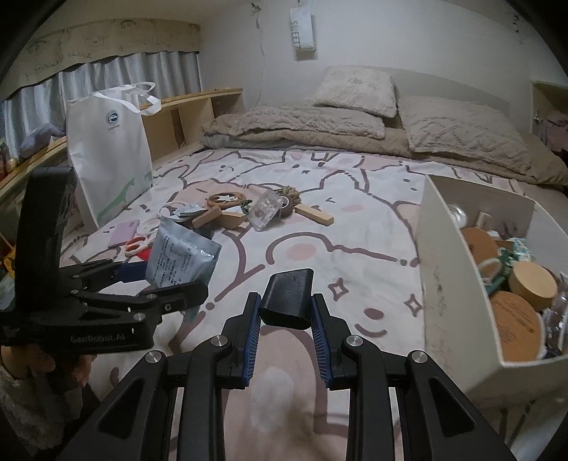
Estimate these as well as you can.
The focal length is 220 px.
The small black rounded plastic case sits 11 centimetres from the camera.
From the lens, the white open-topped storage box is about 13 centimetres away.
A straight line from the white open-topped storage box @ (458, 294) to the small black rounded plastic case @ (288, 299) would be 14 centimetres long.
